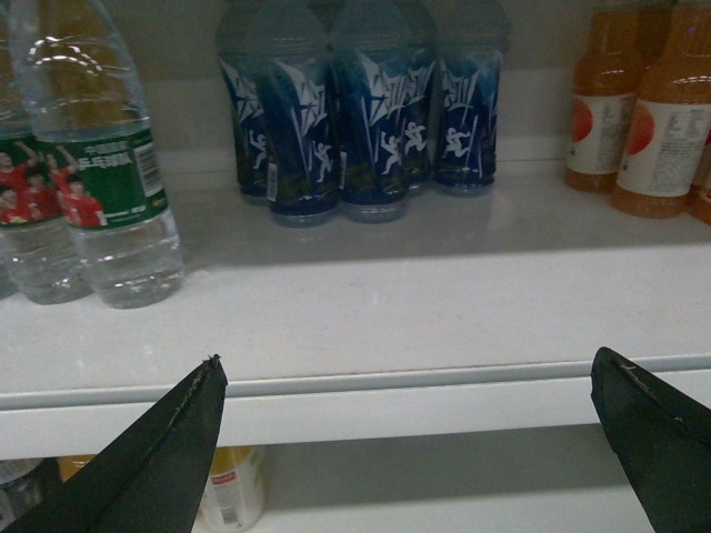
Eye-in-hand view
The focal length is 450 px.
Estimate how far from the lens point (81, 41) is. [centimeters]
Answer: 24.3 centimeters
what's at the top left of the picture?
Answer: those are clear plastic bottles of water with green and red labels.
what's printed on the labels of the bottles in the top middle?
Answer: they have big white lettering and a white running figure on dark blue.
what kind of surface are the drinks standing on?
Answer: white store shelves
Could you estimate how far the white label at (228, 489) is from the camera in centimeters?
Answer: 43.4 centimeters
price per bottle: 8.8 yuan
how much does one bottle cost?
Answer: one bottle costs 8.8 yuan.
